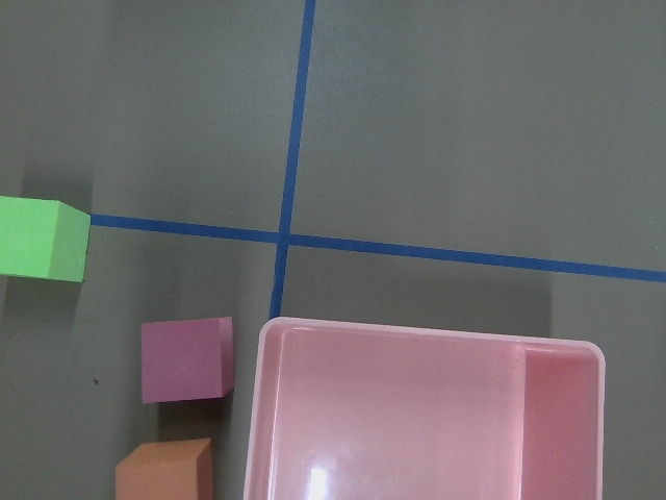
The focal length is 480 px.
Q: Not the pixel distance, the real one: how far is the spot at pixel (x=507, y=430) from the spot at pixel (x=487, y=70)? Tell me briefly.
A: The distance from the spot at pixel (x=507, y=430) to the spot at pixel (x=487, y=70) is 33.8 cm.
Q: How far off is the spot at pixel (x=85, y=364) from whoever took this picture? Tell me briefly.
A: From the lens, the spot at pixel (x=85, y=364) is about 41.8 cm away.
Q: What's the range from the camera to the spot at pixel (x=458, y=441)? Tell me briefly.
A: The camera sees the spot at pixel (x=458, y=441) at a depth of 42.6 cm.
